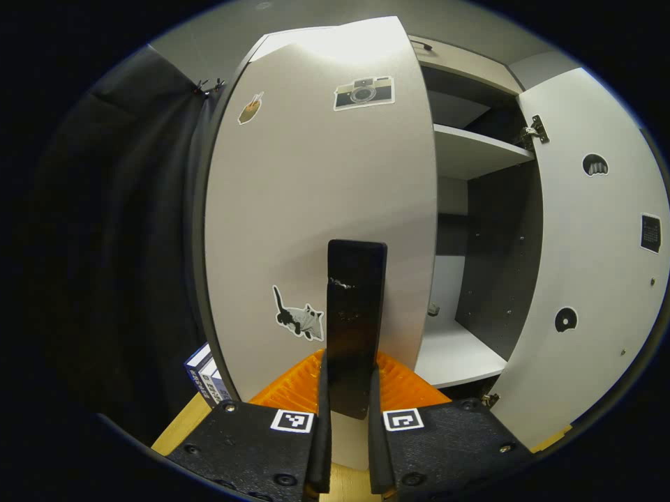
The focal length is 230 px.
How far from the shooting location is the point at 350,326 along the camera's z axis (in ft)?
0.352

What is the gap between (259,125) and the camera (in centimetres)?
15.0

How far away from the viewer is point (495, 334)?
33.2 cm

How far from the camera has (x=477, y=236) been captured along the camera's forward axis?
1.435 feet

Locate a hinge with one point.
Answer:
[534,131]

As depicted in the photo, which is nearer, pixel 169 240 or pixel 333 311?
pixel 333 311

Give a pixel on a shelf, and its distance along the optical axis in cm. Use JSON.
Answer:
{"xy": [476, 150], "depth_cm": 27.2}

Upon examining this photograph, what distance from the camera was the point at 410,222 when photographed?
0.135 meters

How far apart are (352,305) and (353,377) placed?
52 millimetres

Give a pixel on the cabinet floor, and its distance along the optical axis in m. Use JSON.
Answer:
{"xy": [458, 355], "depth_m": 0.350}

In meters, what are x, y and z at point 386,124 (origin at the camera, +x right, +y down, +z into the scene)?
(0.036, -0.103, 0.133)

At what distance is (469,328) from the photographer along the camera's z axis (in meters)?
0.435

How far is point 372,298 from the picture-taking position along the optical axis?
0.103m

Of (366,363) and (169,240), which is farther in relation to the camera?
(169,240)

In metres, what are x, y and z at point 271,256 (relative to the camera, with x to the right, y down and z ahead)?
(-0.043, 0.004, 0.146)

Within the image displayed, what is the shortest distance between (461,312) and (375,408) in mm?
524

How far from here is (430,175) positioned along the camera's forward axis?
130 mm

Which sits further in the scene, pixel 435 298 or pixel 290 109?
pixel 435 298

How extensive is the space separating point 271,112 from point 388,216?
0.138m

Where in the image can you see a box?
(206, 376)

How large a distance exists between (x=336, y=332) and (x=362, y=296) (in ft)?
0.090
